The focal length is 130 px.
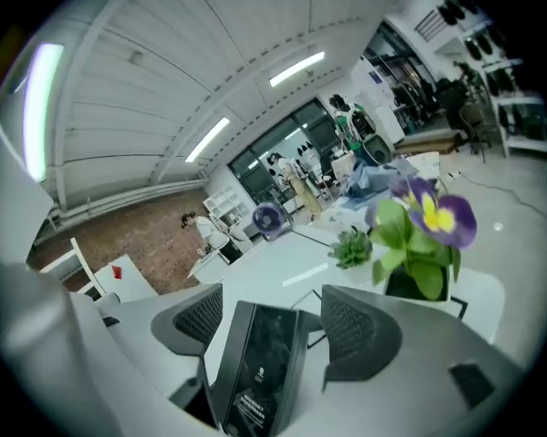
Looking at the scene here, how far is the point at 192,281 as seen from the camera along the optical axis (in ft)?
7.31

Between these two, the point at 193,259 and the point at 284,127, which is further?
the point at 284,127

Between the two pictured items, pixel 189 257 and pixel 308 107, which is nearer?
pixel 189 257

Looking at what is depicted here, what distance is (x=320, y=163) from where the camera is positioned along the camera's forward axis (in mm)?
2912

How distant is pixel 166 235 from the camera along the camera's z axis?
223.4cm

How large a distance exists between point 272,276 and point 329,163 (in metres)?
3.06

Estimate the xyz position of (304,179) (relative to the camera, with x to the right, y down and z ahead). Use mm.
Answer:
(554, -710, 2275)

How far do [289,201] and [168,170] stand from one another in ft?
10.68

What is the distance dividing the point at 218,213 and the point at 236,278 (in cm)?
327.0

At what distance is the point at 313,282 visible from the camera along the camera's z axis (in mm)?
267

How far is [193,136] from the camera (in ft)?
7.11

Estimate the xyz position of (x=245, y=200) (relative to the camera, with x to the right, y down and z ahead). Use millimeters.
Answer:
(-859, -543, 3913)

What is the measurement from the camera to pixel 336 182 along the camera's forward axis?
2934mm

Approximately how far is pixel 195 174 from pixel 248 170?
5.559 ft

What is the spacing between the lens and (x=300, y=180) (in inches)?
89.86

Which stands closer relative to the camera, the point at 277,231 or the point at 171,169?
the point at 277,231

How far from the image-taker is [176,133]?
1.77 metres

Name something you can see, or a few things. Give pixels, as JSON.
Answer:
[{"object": "telephone", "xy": [261, 361]}]
